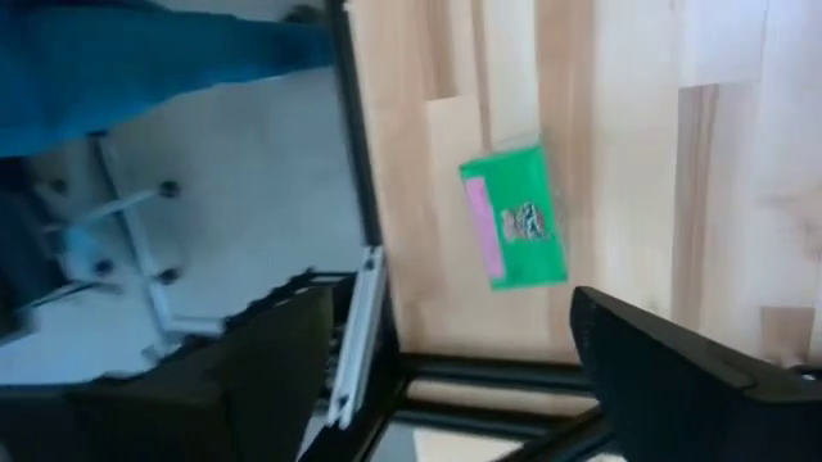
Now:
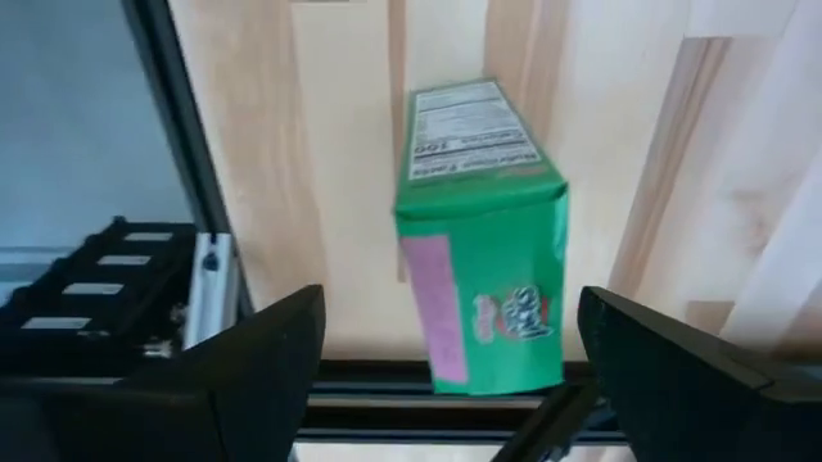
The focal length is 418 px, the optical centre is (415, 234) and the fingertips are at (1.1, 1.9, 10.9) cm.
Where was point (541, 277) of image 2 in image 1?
[533, 197]
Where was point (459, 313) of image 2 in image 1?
[494, 224]
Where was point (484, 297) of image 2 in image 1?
[506, 210]
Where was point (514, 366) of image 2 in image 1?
[531, 260]
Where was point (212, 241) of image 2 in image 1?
[371, 252]
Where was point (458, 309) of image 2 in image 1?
[494, 221]
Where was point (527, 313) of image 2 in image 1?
[530, 220]
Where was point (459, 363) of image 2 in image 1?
[498, 261]
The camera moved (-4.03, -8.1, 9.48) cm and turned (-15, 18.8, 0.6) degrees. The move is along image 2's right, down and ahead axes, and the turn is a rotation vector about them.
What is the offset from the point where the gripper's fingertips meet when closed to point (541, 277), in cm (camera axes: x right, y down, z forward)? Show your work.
In image 1: (533, 197)
Lens distortion: small
Without the rotation = (533, 197) rotated by (15, -18.8, -0.6) degrees = (394, 84)
Disparity in y = 84 - 277 = -193 px
Pixels from centre = 84 - 234 = -150 px
Depth = (focal length * move down - pixels from centre * move ahead) / disparity = (418 * (-8.1) - (-150) * 9.48) / (-193) = (-3385.8 - (-1422)) / (-193) = -1963.8 / (-193) = 10.2 cm
Right of the camera = (x - centre x) * depth / focal length = (541 - 415) * 10.2 / 418 = 3.1 cm
Down from the camera = (y - centre y) * depth / focal length = (277 - 234) * 10.2 / 418 = 1.0 cm
From the fingertips = (right, down, depth) - fingertips = (3.1, 1.0, 10.2) - (1.1, 1.9, 10.9) = (2.0, -0.9, -0.7) cm
Between the fingers? maybe
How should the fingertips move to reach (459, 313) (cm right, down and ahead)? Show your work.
In image 1: (494, 224)
Lens distortion: small
Without the rotation = (494, 224) rotated by (15, -18.8, -0.6) degrees = (354, 111)
Disparity in y = 111 - 313 = -202 px
Pixels from centre = 111 - 234 = -123 px
Depth = (focal length * move down - pixels from centre * move ahead) / disparity = (418 * (-8.1) - (-123) * 9.48) / (-202) = (-3385.8 - (-1166.04)) / (-202) = -2219.76 / (-202) = 11.0 cm
Right of the camera = (x - centre x) * depth / focal length = (459 - 415) * 11.0 / 418 = 1.2 cm
Down from the camera = (y - centre y) * depth / focal length = (313 - 234) * 11.0 / 418 = 2.1 cm
From the fingertips = (right, down, depth) - fingertips = (1.2, 2.1, 11.0) - (1.1, 1.9, 10.9) = (0.1, 0.2, 0.1) cm
Between the fingers? yes
